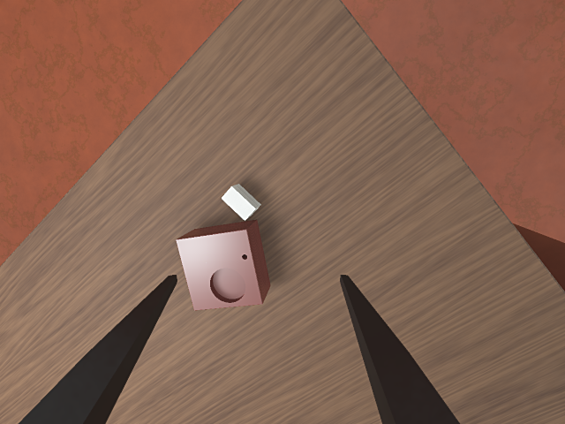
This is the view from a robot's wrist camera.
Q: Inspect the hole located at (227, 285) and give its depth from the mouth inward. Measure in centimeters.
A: 0.8
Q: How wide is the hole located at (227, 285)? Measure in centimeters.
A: 4.0
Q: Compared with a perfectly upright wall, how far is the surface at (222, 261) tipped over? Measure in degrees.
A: 90
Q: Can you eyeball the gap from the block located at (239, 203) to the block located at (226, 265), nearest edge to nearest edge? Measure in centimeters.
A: 0.6
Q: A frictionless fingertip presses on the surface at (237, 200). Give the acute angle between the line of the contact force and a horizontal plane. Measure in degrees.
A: 89
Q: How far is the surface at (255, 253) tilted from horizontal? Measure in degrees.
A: 89
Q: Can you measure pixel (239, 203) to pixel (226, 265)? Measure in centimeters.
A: 6.7
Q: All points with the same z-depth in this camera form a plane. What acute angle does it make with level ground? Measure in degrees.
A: 15
